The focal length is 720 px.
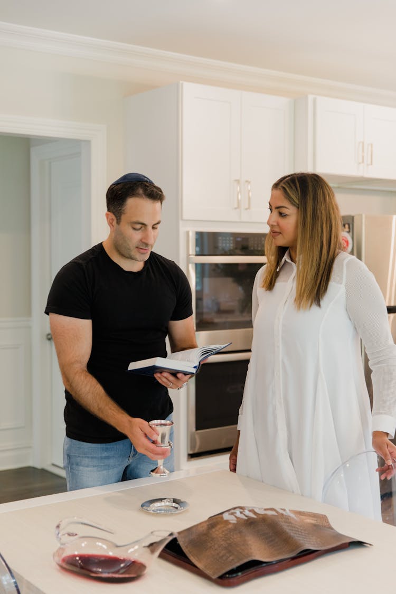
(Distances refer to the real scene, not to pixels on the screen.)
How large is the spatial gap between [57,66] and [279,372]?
2.46m

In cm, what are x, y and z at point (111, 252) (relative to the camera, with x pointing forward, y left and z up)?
(215, 26, 13)

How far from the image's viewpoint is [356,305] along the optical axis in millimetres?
1964

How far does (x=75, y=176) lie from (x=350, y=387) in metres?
2.91

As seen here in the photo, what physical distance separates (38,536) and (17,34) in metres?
2.87

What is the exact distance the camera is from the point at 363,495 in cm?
178

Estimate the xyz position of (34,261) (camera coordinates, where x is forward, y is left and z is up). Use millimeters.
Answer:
(4754, 1077, 236)

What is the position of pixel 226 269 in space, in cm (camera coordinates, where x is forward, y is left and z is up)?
(380, -15, 15)

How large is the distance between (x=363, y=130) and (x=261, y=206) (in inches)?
33.5

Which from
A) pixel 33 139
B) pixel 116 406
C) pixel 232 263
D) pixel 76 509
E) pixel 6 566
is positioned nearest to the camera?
pixel 6 566

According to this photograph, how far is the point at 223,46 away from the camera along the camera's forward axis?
3896mm

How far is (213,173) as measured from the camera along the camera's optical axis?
3742 mm

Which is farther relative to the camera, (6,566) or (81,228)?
(81,228)

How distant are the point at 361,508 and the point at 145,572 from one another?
76cm

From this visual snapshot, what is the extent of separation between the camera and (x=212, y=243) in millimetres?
3734

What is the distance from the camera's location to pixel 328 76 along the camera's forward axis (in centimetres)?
460

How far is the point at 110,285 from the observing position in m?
2.09

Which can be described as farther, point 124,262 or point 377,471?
point 124,262

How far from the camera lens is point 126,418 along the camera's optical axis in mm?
1815

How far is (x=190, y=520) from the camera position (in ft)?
4.96

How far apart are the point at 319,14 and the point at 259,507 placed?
2583 millimetres

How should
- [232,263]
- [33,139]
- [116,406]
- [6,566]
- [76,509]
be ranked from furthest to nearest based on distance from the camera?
[33,139] → [232,263] → [116,406] → [76,509] → [6,566]

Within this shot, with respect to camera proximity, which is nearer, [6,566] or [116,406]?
[6,566]
